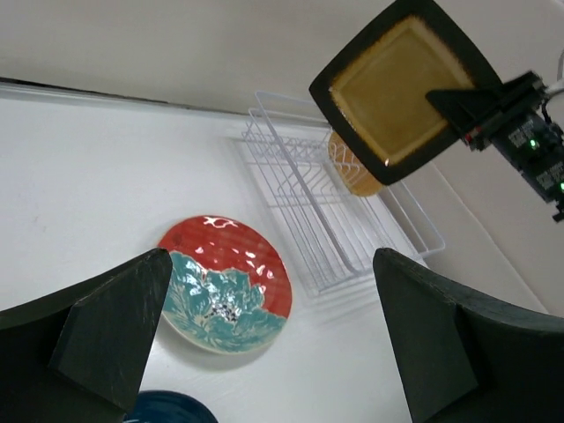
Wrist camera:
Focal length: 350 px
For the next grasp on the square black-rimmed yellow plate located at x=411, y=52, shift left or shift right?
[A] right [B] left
[A]
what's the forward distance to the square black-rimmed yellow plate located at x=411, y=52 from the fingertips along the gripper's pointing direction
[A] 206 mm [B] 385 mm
[B]
